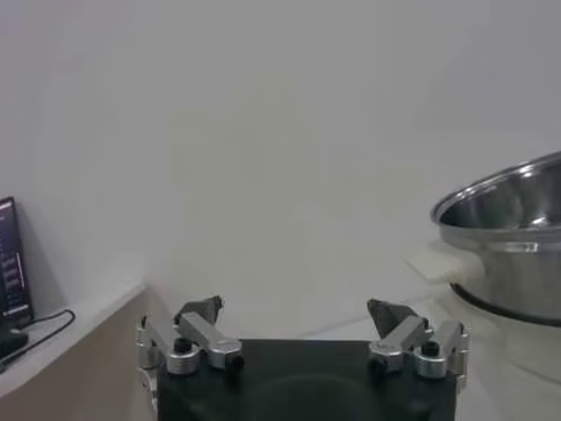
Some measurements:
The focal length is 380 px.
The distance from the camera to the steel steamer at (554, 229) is 25.1 cm.
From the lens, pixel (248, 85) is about 68.4 cm away.
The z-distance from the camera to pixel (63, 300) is 78.5 cm.
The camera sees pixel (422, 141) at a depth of 66.5 cm.
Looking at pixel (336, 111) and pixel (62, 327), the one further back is pixel (336, 111).
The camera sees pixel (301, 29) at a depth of 65.9 cm.
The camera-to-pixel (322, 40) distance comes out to 65.7 cm.
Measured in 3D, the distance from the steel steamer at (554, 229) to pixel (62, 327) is 59.4 cm.
